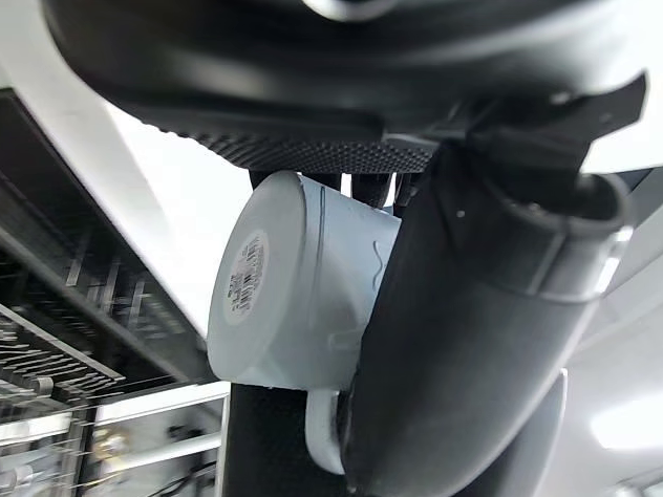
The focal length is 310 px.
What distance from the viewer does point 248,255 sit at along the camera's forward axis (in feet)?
0.318

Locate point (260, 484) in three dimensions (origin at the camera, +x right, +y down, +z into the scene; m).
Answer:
(-0.018, 0.061, 0.079)

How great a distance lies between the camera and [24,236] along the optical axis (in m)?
0.311

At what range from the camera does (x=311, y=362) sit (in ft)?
0.247

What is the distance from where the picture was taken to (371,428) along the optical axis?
60mm

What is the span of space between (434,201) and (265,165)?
5.8cm

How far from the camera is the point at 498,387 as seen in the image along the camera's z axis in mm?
50

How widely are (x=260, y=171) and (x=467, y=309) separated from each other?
79mm

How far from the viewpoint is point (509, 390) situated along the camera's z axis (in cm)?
5.0

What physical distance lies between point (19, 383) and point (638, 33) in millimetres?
764

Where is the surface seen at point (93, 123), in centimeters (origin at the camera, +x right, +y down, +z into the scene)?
(-15.0, -7.9, 20.9)

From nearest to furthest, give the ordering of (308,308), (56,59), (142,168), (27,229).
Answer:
(308,308), (56,59), (142,168), (27,229)

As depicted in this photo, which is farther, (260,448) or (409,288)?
(260,448)

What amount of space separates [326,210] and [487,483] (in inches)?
3.02

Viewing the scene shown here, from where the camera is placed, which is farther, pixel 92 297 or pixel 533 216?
pixel 92 297

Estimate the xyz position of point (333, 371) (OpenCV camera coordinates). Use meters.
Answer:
(0.000, 0.031, 0.077)

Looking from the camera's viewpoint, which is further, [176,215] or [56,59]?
[176,215]

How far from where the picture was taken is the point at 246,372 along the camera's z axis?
0.075 meters

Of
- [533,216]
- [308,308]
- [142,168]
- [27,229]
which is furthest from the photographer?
[27,229]

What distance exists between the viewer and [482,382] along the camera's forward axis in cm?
5.0

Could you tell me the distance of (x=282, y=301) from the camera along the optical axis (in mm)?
74

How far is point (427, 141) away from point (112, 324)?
0.525m

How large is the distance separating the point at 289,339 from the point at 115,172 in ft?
0.767
